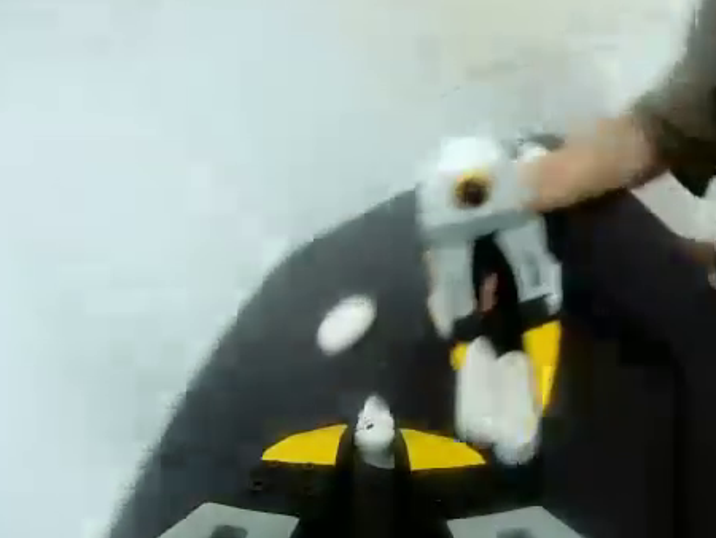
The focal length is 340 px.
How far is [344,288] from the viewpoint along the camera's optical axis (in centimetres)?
48.5

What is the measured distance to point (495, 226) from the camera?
22.8cm

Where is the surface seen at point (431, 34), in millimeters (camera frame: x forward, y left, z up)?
(508, -132, 441)

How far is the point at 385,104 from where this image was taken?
0.611 meters

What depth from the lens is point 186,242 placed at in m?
0.635

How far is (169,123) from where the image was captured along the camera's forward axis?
0.657 metres

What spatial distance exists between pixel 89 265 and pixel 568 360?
2.140 feet

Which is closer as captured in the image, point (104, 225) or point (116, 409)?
point (116, 409)

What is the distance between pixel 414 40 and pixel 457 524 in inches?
26.79

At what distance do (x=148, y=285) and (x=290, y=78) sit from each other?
49.6 cm

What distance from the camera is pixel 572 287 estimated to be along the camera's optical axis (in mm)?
219

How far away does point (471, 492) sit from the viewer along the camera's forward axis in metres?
0.065

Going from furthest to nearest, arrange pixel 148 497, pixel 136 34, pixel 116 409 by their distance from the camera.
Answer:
1. pixel 136 34
2. pixel 116 409
3. pixel 148 497

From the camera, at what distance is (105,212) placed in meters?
0.488

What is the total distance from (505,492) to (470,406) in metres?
0.090

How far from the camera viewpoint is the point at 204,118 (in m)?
0.691

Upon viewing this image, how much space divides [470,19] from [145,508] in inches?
37.23

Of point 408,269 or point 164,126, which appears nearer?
point 408,269

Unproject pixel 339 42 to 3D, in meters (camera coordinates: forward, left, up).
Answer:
(0.553, 0.042, 0.445)

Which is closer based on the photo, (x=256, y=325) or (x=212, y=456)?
(x=212, y=456)

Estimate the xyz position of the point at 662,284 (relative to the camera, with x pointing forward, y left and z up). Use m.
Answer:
(0.159, -0.207, -0.009)

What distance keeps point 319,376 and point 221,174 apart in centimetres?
62.9

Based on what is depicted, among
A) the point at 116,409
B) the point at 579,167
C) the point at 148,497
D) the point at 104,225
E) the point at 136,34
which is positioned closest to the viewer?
the point at 579,167
